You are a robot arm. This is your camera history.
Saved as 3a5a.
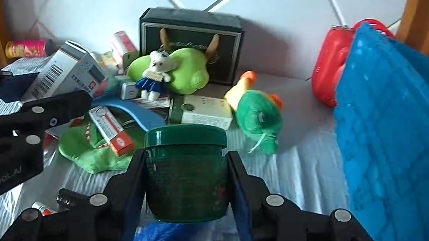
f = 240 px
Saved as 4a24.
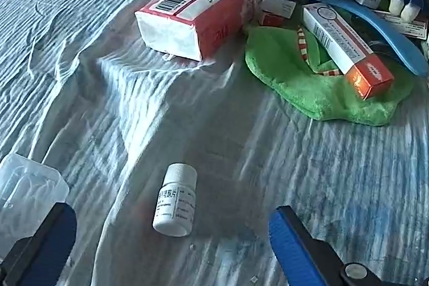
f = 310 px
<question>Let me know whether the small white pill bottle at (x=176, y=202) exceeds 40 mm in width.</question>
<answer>No.</answer>
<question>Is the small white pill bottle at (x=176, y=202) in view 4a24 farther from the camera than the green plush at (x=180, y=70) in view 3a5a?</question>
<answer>No.</answer>
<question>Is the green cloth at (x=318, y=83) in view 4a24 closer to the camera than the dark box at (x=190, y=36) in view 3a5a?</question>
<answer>Yes.</answer>
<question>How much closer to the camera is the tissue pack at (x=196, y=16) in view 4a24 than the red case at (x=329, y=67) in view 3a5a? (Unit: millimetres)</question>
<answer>273 mm.</answer>
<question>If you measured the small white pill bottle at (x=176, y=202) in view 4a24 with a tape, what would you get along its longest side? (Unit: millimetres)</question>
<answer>Around 56 mm.</answer>
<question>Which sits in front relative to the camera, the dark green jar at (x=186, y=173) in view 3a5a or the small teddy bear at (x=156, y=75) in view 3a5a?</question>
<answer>The dark green jar.</answer>
